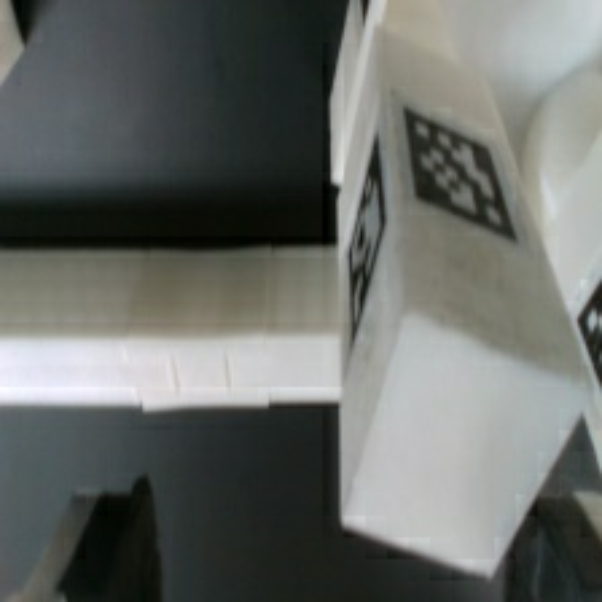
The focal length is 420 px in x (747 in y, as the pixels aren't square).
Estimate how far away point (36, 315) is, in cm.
16.1
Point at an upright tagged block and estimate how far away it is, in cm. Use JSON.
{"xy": [444, 270], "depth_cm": 6.8}
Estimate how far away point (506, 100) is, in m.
0.15
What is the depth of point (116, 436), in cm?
22.6
